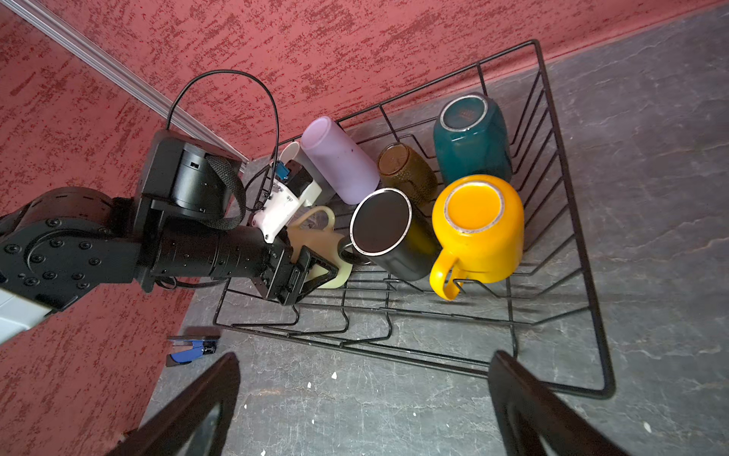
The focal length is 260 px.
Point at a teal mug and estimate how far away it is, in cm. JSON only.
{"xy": [469, 132], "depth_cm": 25.7}
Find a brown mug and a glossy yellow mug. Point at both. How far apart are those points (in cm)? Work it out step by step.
Brown mug: pixel (406, 173), depth ≈ 33.3 cm
Glossy yellow mug: pixel (477, 209), depth ≈ 23.3 cm
Offset in the image plane ≈ 6.7 cm
Depth offset = 33.3 − 23.3 = 10.0 cm
Distance = √(offset in the image plane² + depth offset²) = √(6.7² + 10.0²) = 12.0 cm
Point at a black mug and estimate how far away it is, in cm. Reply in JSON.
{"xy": [391, 230], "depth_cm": 27.7}
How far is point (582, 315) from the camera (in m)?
0.260
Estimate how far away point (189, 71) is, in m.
0.591
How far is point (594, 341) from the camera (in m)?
0.248
